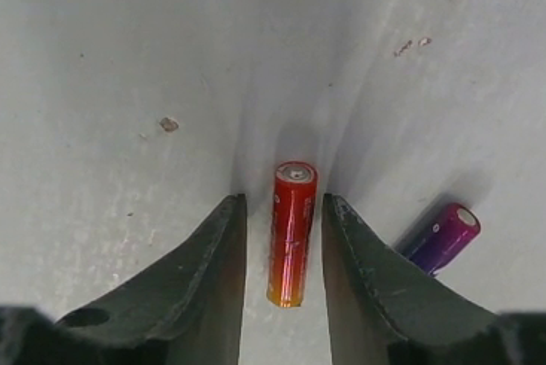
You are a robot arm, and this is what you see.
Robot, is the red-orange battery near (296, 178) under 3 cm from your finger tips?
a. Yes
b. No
a
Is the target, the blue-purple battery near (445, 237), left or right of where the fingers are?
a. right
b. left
a
